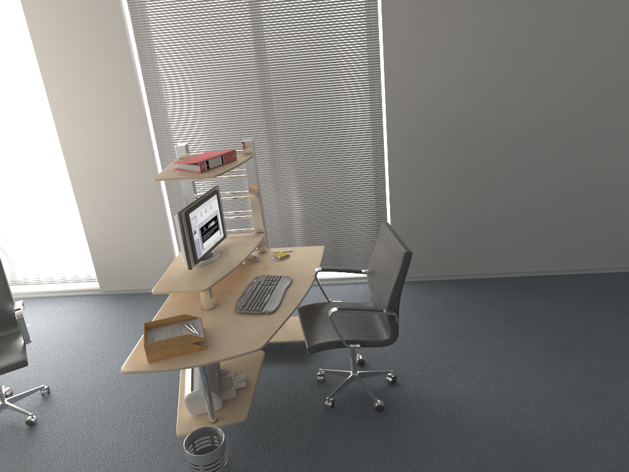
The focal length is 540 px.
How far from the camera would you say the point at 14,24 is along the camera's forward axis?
4528 mm

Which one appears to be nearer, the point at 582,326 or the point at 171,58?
the point at 582,326

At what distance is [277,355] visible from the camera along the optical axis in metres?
4.05

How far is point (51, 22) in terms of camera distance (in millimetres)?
4317

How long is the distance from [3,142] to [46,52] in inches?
41.4

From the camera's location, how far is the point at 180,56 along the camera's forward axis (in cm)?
441

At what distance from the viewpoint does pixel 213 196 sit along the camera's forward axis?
141 inches

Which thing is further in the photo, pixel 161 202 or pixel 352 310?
pixel 161 202

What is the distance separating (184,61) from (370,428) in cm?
314

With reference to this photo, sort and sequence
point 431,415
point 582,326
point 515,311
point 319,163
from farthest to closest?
point 319,163 → point 515,311 → point 582,326 → point 431,415

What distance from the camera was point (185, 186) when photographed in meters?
3.85

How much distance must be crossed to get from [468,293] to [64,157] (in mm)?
3686

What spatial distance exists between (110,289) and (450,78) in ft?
11.9

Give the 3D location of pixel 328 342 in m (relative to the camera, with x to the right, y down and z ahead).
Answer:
(0.08, 0.62, 3.18)

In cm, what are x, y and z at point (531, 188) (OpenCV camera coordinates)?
(180, -40, 453)

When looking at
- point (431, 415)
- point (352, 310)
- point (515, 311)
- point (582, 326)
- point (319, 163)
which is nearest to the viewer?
point (352, 310)

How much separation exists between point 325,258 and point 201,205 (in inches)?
71.8

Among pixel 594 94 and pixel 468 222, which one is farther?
pixel 468 222

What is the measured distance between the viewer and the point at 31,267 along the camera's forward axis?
5.31 m

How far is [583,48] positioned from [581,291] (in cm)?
192

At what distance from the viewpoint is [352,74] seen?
14.3 ft

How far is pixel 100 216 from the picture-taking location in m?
4.95

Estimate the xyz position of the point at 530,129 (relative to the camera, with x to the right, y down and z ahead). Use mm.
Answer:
(1721, -845, 4342)
